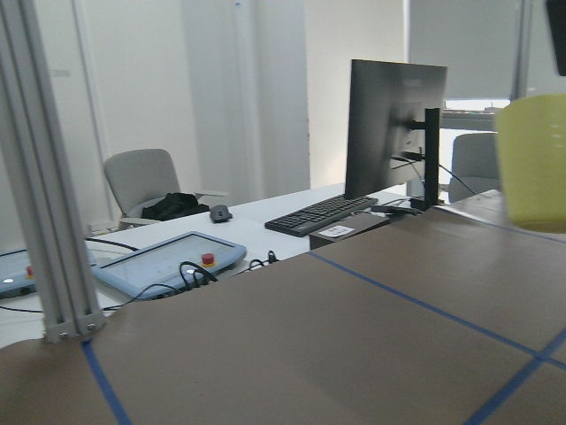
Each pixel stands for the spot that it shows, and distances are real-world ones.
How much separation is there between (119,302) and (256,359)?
410mm

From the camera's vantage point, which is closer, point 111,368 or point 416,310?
point 111,368

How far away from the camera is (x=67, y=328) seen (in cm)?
50.6

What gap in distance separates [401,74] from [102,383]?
92.3 cm

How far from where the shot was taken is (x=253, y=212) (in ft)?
4.370

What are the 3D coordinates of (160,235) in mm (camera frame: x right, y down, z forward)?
(-337, 60, 1129)

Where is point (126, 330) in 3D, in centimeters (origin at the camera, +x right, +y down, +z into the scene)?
(-20.3, 15.0, 53.0)

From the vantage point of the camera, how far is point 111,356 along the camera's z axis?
1.569 feet

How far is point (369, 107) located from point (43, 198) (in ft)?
2.299

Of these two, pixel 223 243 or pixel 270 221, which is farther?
pixel 270 221

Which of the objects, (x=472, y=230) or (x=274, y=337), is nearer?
(x=274, y=337)

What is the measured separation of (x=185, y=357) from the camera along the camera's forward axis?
473 millimetres

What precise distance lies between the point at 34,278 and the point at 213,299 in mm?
230

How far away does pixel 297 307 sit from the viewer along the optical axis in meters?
0.571

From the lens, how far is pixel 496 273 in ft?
2.156

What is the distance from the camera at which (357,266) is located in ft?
2.269

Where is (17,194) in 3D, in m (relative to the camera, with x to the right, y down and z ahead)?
(-0.290, -0.022, 0.446)

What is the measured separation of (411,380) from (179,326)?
0.958ft

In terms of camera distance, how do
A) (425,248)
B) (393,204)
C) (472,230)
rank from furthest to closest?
(393,204) > (472,230) > (425,248)

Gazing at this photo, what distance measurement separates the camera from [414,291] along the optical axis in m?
0.607

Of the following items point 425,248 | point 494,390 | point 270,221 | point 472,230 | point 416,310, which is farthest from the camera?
point 270,221

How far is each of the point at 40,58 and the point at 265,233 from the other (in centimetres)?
76.9

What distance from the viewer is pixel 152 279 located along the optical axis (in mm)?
817
